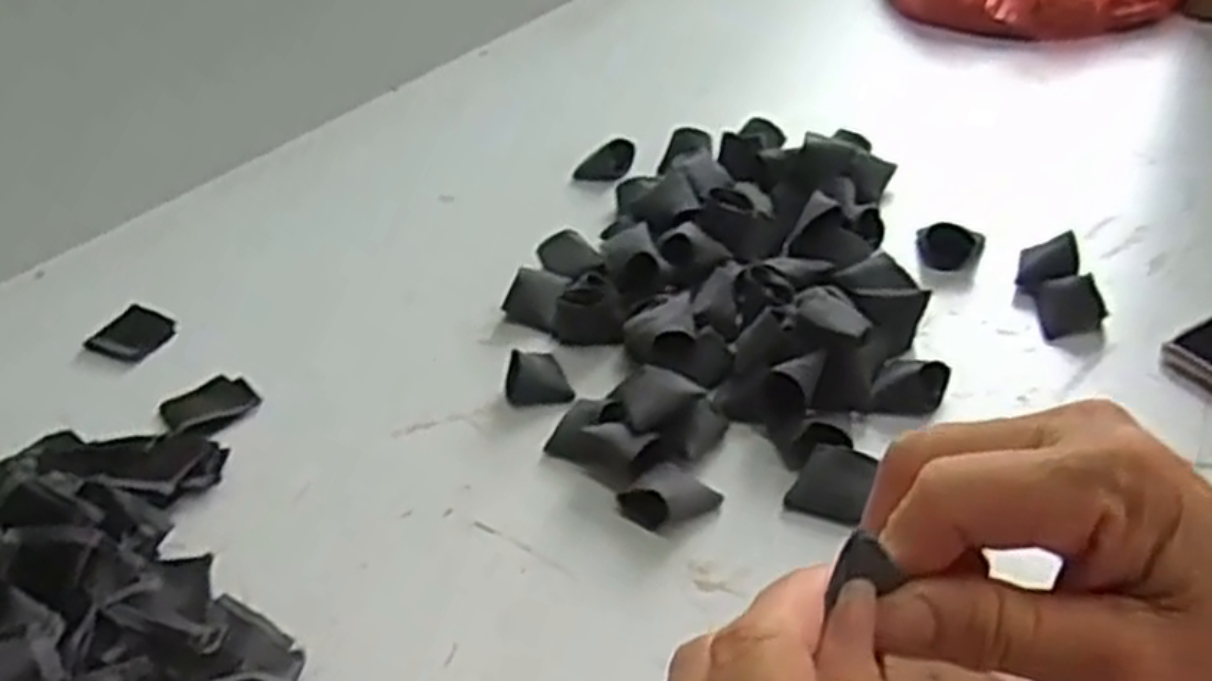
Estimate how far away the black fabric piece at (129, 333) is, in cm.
75.4
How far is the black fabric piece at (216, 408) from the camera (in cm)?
68.4
